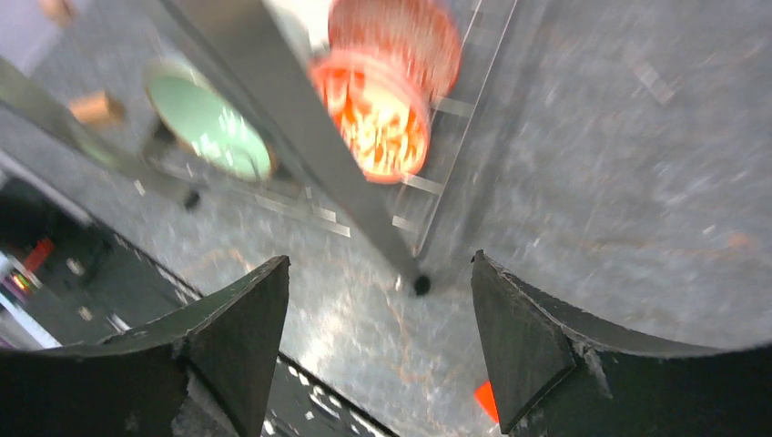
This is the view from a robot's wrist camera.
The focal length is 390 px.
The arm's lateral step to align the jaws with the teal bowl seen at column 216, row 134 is 15.1 centimeters to the left.
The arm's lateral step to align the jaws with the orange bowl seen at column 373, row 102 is 0.8 centimeters to the left.
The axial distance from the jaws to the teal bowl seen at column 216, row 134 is 20.4 centimeters.
